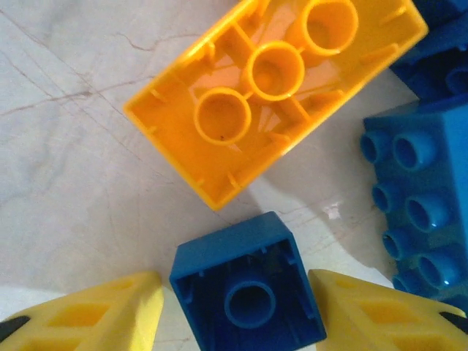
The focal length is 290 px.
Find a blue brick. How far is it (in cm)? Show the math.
Location: (239, 281)
Edge pixels: (185, 315), (305, 272)
Size in the image = √((305 − 185)² + (315 − 272)²) = 127 px
Physical size ≈ 3.1 cm
Distance = focal length × physical size / size in the image = 290 × 3.1 / 127 = 7.1 cm
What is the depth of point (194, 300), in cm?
7.5
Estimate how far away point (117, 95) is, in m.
0.083
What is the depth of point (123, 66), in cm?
8.2
